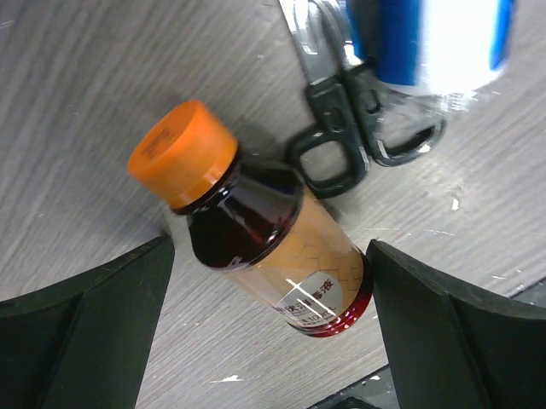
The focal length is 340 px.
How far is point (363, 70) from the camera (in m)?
0.108
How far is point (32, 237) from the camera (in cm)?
13.7
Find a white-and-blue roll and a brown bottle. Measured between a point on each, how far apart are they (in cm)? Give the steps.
White-and-blue roll: at (442, 47), depth ≈ 8.2 cm
Brown bottle: at (260, 229), depth ≈ 10.1 cm
Gap across the image ≈ 6.5 cm
Depth gap = 10.1 - 8.2 = 1.9 cm
Distance = √(gap across the image² + depth gap²) = √(6.5² + 1.9²) = 6.8 cm
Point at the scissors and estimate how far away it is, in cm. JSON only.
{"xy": [347, 110], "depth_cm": 11.7}
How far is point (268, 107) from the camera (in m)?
0.117
